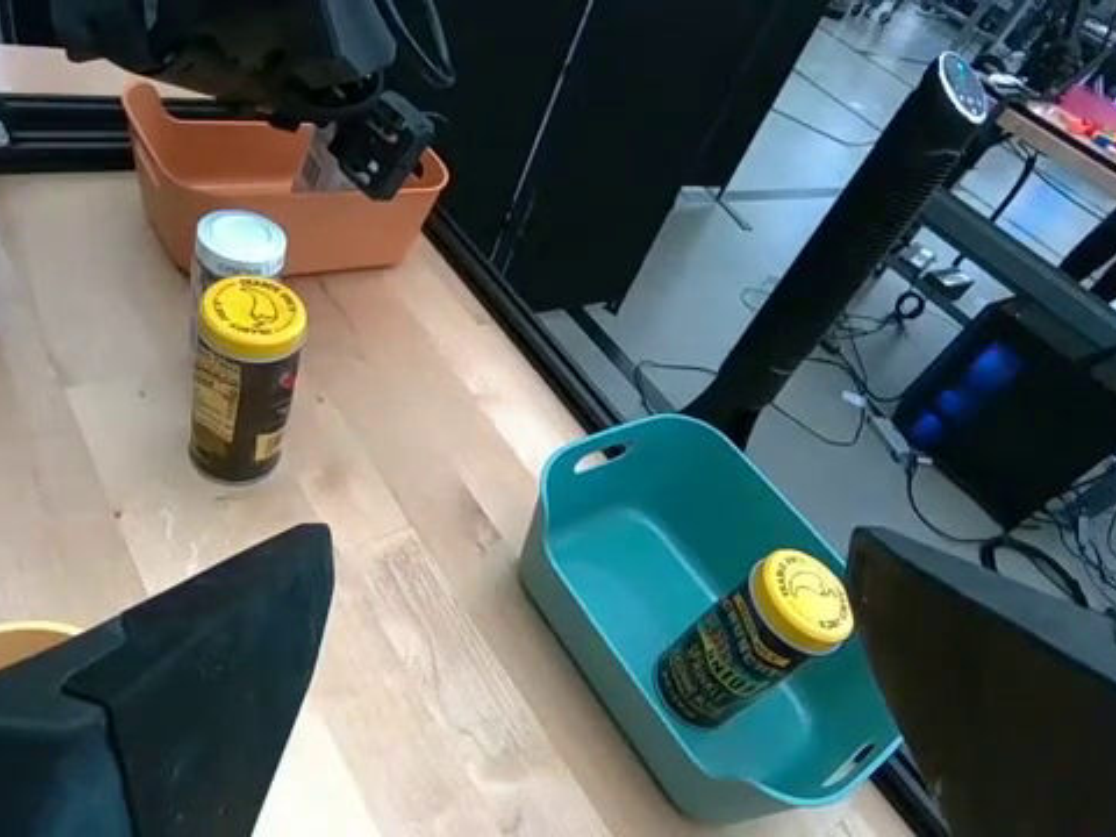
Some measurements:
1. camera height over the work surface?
35.0 cm
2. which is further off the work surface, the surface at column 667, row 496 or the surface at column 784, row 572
The surface at column 784, row 572
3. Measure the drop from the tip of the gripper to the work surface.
26.8 cm
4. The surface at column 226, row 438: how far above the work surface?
3.4 cm
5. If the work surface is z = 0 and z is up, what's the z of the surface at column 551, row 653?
0.0 cm
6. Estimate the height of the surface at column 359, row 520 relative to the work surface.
0.0 cm
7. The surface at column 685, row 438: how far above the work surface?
7.1 cm
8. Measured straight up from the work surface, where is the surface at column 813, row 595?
11.2 cm
